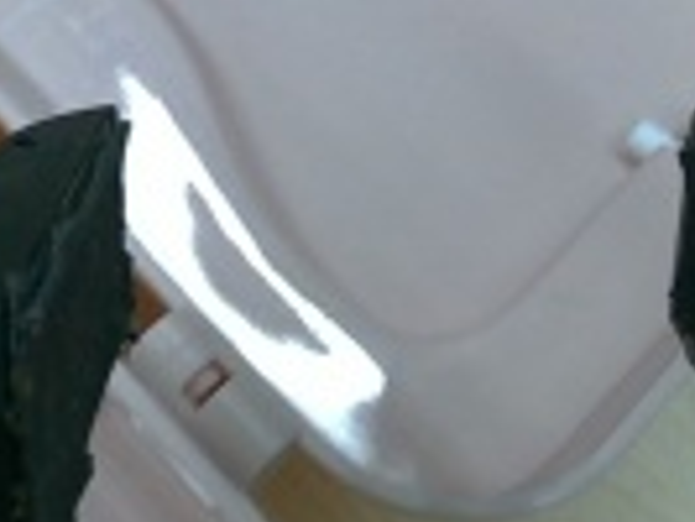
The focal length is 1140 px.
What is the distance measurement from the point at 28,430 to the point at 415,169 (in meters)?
0.108

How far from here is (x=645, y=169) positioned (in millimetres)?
173

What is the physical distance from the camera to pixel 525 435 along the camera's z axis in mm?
150

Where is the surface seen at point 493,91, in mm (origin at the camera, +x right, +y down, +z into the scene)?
(23, -28, 181)

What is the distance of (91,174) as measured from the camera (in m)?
0.087

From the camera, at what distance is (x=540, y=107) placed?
0.596ft

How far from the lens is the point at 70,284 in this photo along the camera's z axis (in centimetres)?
7.9

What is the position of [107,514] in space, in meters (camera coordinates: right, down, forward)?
(-0.051, 0.052, 0.244)

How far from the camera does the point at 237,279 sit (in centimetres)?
15.4

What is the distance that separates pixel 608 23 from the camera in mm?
190

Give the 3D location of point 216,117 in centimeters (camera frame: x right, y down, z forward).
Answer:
(-1.9, -2.1, 16.5)

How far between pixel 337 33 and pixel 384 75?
1.1cm

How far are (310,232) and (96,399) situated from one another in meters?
0.079

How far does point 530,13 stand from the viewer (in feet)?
0.620

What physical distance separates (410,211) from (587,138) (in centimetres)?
3.3

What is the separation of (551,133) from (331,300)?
0.048 metres

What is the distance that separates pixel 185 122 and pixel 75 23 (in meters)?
0.024

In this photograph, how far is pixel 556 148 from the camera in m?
0.179
